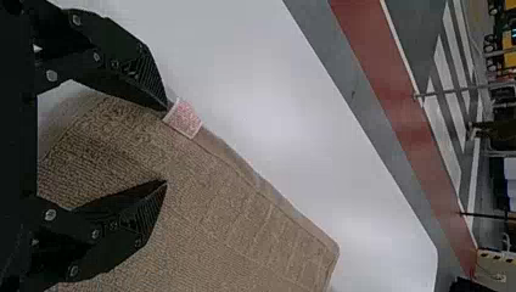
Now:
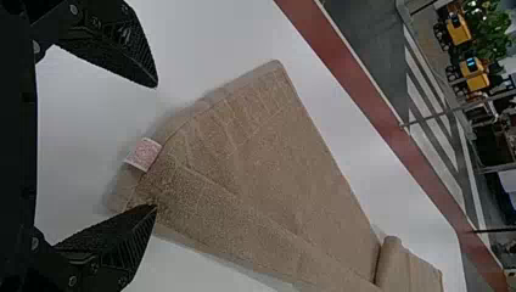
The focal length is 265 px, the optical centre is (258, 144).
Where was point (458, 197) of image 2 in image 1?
[454, 176]
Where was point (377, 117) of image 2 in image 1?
[391, 82]
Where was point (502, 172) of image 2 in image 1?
[508, 158]
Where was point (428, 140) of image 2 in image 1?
[442, 115]
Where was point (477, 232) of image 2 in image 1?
[464, 214]
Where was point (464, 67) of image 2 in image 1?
[507, 38]
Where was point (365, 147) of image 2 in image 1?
[324, 145]
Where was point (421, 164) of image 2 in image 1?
[426, 140]
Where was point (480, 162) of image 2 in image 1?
[489, 145]
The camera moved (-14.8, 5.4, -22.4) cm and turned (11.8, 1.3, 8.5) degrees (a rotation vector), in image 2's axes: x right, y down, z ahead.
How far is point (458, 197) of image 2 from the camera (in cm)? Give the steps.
In image 1: (454, 176)
Lens distortion: small
Corrected for the turn = (454, 176) rotated by (-11.8, -1.3, -8.5) degrees = (458, 202)
Shift in y = 202 − 197 = 5 px, too small to triangulate
Depth ≈ 449.3 cm
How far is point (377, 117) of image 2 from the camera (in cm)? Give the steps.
In image 1: (391, 82)
Lens distortion: small
Corrected for the turn = (391, 82) rotated by (-11.8, -1.3, -8.5) degrees = (373, 120)
Shift in x = 373 − 377 = -4 px, too small to triangulate
Depth ≈ 300.3 cm
